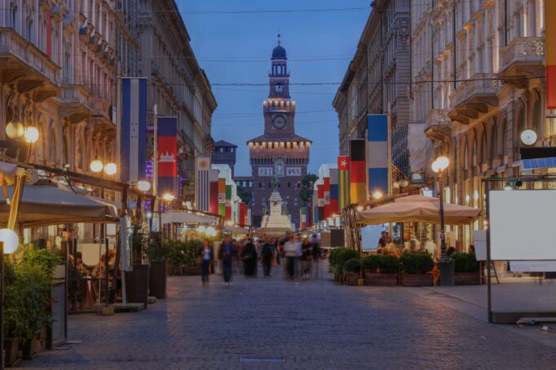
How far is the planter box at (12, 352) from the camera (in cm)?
1606.2
